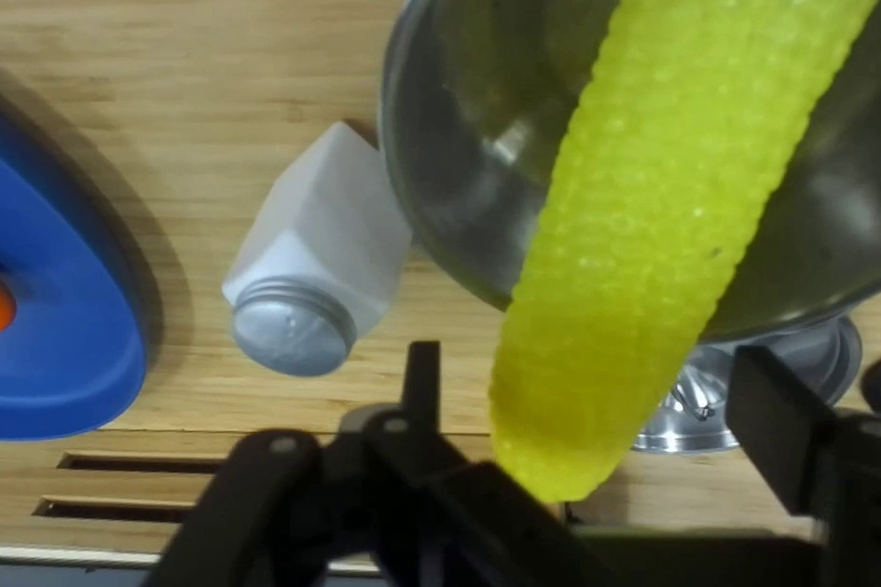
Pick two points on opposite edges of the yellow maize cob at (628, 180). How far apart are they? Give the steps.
True size ≈ 4.2 cm
Endpoints: (562, 145), (748, 243)
Size in pixels = √((748 − 562)² + (243 − 145)²) = 210 px
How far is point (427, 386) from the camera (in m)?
0.138
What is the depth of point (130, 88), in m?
0.204
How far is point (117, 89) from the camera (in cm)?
20.5
